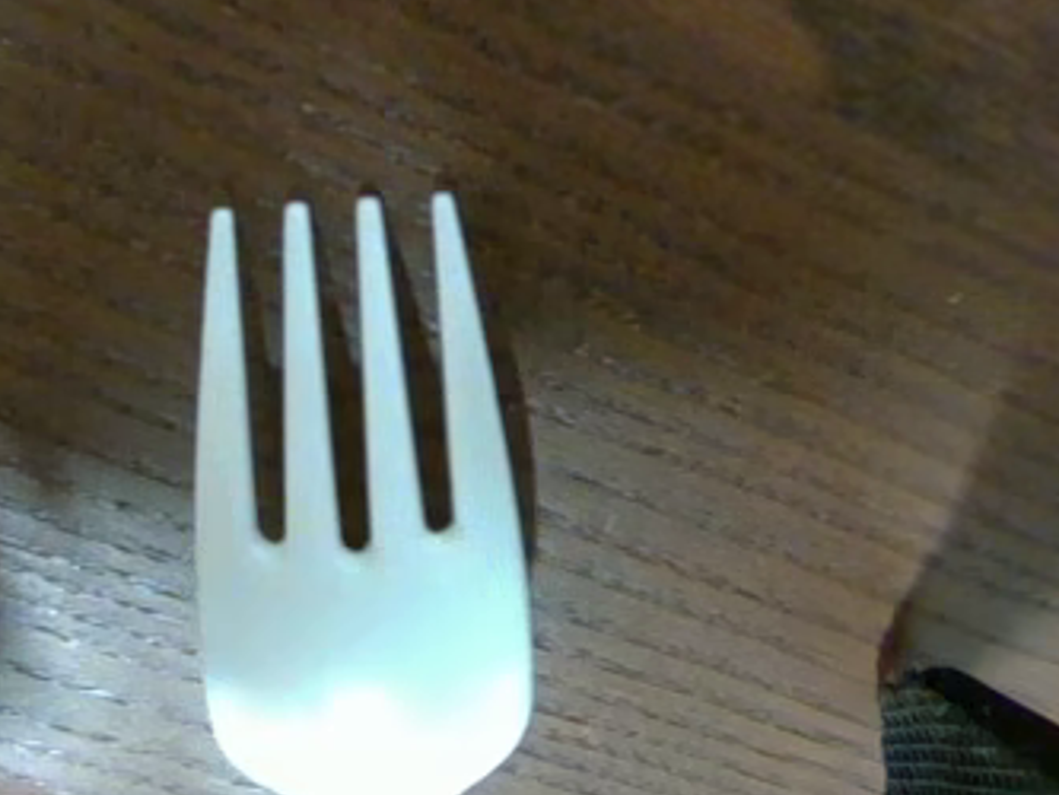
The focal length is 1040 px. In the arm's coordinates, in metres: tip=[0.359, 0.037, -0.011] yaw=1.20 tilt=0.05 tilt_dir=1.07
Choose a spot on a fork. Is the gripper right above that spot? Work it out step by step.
Fork: pixel (367, 643)
Going straight down, the gripper lands at: (382, 722)
Error right in the image ≈ -0.002 m
Error up in the image ≈ 0.011 m
Image right, in the arm's axes = (cos(yaw), sin(yaw)) = (cos(1.20), sin(1.20)) = (0.362, 0.932)
Image up, in the arm's axes = (-sin(yaw), cos(yaw)) = (-0.932, 0.362)
Move = error right × image right + error up × image up = -0.002 × (0.362, 0.932) + 0.011 × (-0.932, 0.362) = (-0.011, 0.002) m
New position = tip + move = (0.359, 0.037) + (-0.011, 0.002) = (0.348, 0.039) m
Distance to move = √((-0.011)² + 0.002²) = 0.011 m
Lined up (within 0.02 m)? 0.011 < 0.02, so yes
